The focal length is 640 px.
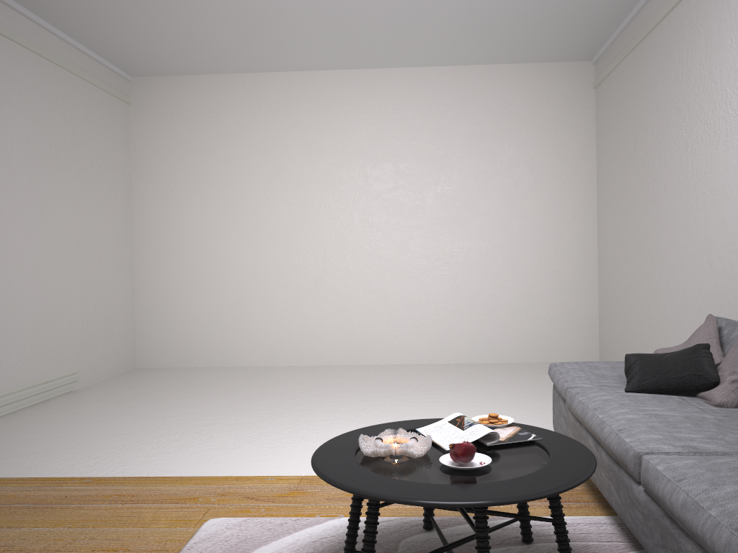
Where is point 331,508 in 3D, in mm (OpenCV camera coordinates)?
(-281, 1029, 2835)

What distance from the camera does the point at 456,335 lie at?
6.92m

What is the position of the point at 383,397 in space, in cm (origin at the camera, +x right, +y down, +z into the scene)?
(-9, 99, 526)

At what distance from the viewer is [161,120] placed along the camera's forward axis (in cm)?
702

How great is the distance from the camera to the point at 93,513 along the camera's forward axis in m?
2.84

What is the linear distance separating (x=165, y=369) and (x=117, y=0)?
3.75 m

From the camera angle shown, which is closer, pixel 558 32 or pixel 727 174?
pixel 727 174

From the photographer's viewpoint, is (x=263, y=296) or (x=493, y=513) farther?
(x=263, y=296)

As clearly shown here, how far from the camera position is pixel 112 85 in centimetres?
665

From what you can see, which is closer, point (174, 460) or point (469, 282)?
point (174, 460)

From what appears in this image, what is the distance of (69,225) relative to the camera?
5798mm

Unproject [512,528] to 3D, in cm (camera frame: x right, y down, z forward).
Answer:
(47, 101, 255)

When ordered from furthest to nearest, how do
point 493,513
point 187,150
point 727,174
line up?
point 187,150 → point 727,174 → point 493,513

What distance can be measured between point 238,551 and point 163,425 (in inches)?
90.1

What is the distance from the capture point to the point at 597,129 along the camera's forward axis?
674 cm

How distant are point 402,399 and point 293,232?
8.66 ft

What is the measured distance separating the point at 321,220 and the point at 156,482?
161 inches

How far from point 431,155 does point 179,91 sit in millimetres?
2849

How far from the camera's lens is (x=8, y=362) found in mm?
4908

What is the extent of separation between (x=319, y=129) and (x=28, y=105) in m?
2.78

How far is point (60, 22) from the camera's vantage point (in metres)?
5.44

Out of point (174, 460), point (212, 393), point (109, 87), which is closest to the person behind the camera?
point (174, 460)

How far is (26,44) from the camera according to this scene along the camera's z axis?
5.17m
